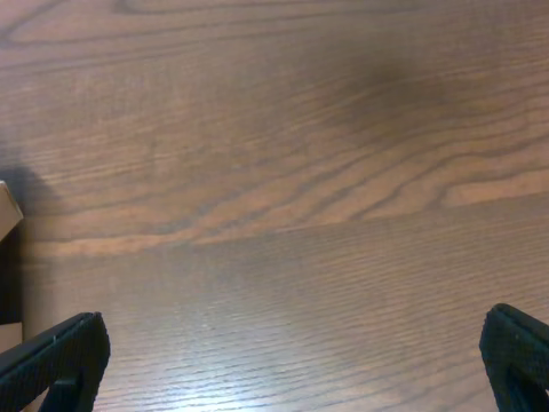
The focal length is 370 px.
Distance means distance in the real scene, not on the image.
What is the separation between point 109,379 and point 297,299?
17.9 cm

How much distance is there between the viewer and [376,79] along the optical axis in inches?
13.45

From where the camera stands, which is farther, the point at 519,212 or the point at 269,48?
the point at 269,48

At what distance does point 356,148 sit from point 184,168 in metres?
0.16

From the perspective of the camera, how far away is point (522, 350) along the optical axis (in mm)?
77

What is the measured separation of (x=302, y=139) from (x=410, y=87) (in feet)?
0.36

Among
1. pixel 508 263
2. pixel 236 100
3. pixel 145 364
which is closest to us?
pixel 508 263

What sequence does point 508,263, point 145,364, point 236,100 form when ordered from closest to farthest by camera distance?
point 508,263 < point 145,364 < point 236,100

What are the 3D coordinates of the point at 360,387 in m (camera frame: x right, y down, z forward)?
(0.071, 0.148, 0.299)

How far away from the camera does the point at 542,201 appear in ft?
1.00

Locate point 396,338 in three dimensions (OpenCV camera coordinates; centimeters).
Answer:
(10.1, 10.9, 30.2)

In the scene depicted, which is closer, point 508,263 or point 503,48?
point 508,263

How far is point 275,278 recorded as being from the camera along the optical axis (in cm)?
32.3

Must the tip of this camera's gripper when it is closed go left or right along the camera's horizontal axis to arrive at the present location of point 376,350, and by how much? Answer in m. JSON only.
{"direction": "right", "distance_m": 0.081}

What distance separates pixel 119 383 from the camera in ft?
1.06

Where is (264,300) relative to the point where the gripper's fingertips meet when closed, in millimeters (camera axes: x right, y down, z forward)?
(-11, 47, 226)

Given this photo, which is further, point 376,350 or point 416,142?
point 416,142

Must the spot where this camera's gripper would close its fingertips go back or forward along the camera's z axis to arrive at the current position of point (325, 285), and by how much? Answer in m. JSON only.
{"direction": "forward", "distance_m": 0.221}

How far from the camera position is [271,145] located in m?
0.34

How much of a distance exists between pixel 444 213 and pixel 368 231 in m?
0.07

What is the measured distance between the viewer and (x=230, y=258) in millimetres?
331

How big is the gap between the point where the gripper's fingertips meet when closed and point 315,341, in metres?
0.23

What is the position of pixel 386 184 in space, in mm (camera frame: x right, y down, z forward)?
(99, -19, 324)

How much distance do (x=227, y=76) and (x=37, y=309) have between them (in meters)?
0.28

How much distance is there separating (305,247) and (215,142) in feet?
0.42

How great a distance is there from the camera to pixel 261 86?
0.35 meters

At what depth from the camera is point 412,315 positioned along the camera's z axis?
0.30 metres
